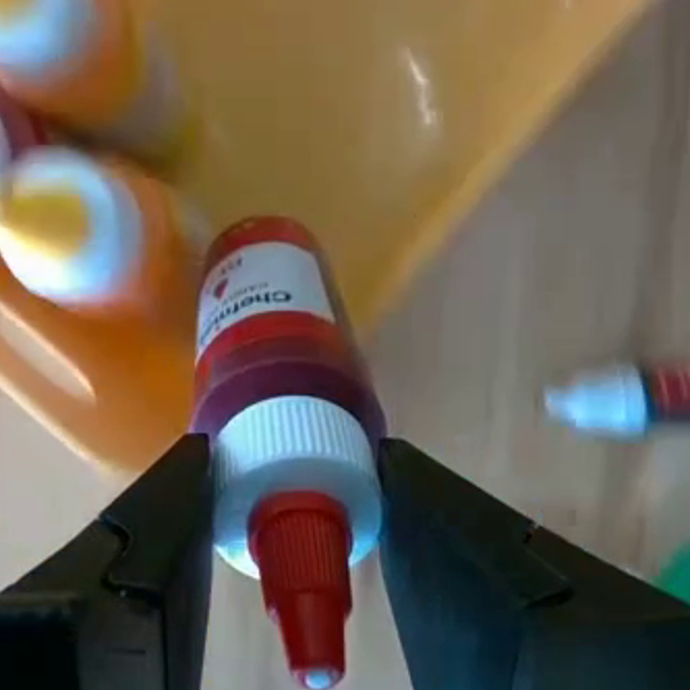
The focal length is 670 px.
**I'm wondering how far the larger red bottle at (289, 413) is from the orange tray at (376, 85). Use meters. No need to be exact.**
Best guess: 0.15 m.

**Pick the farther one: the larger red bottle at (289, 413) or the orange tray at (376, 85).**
Probably the orange tray.

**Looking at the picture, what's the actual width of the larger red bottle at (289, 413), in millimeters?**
It's about 23 mm across.

